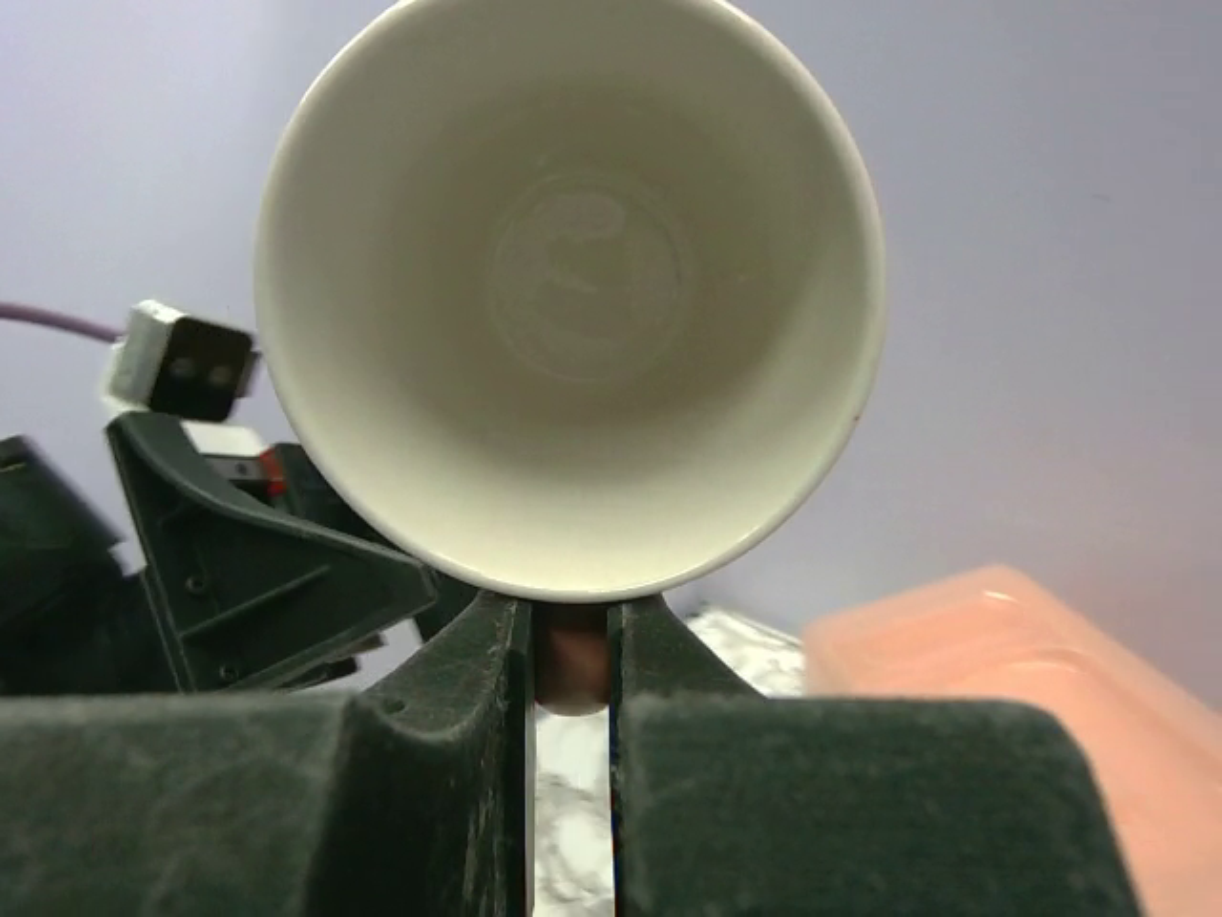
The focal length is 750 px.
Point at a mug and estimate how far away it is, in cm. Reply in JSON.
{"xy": [569, 234], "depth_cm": 14.3}
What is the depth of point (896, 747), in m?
0.033
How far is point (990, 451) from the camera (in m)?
0.631
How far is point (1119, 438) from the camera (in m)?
0.541
